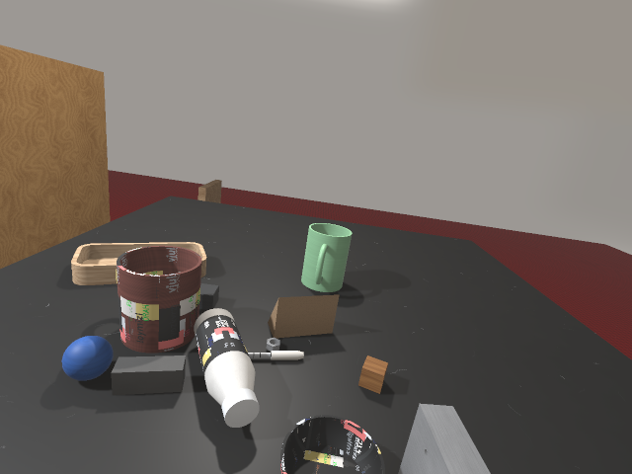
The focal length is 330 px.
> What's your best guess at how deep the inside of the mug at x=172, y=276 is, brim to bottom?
around 9.1 cm
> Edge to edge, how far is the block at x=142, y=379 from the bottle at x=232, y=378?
around 1.4 cm
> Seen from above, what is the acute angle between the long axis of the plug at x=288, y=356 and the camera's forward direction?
around 77 degrees
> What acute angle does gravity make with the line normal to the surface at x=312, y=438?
around 59 degrees
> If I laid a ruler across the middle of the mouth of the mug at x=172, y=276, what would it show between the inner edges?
around 8.2 cm
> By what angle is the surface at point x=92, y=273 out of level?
around 90 degrees
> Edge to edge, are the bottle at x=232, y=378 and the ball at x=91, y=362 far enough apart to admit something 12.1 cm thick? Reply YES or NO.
NO
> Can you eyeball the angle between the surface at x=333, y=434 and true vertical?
around 27 degrees
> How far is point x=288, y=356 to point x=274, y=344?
around 3.5 cm
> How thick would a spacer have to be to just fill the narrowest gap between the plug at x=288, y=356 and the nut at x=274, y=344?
around 0.7 cm
